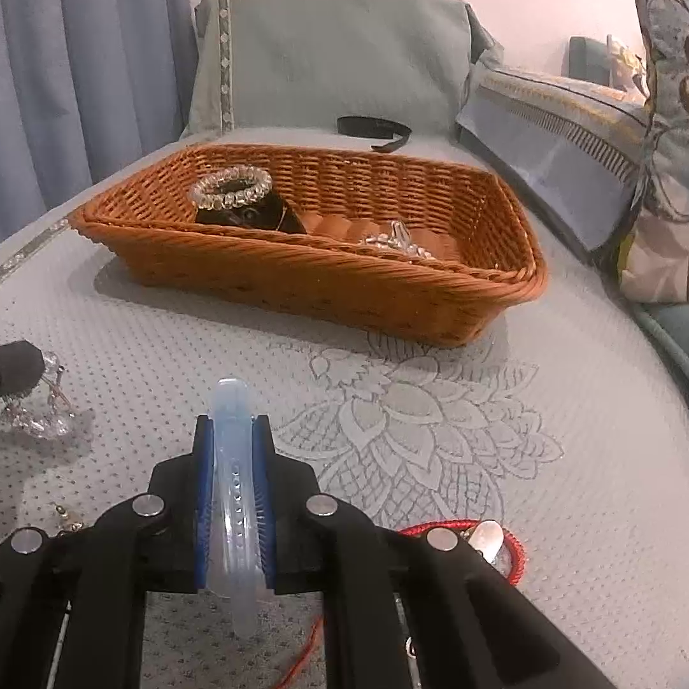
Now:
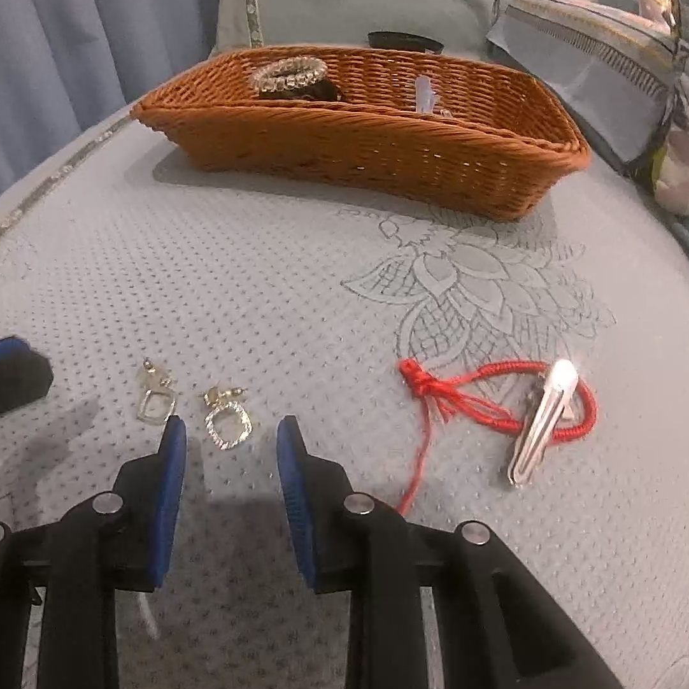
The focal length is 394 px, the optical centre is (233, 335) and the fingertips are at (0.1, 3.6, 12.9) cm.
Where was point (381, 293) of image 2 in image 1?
[299, 446]
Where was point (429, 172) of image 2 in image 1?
[368, 303]
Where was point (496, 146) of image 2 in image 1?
[438, 283]
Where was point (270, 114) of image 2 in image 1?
[201, 242]
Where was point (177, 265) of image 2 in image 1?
[100, 397]
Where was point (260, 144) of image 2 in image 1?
[195, 268]
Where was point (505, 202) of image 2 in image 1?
[449, 331]
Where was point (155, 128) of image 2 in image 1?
[94, 240]
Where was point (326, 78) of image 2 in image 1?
[271, 192]
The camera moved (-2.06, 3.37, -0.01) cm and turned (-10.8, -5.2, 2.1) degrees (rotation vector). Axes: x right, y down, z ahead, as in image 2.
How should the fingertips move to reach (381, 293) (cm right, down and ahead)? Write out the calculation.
Same point in image 1: (299, 446)
Lens distortion: too large to triangulate
Depth by eye ≈ 16.4 cm
Right of the camera ≈ 6.5 cm
Down from the camera ≈ -1.9 cm
From the fingertips = (right, down, depth) − fingertips = (6.5, -1.9, 16.4) − (0.1, 3.6, 12.9) = (6.4, -5.5, 3.5) cm
Is that point where the fingertips would close? no
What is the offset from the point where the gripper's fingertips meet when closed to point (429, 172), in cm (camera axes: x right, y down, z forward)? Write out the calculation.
Same point in image 1: (368, 303)
Lens distortion: too large to triangulate
Depth by eye ≈ 17.9 cm
Right of the camera ≈ 10.5 cm
Down from the camera ≈ -8.8 cm
From the fingertips = (right, down, depth) − fingertips = (10.5, -8.8, 17.9) − (0.1, 3.6, 12.9) = (10.4, -12.4, 5.0) cm
Is that point where the fingertips would close? no
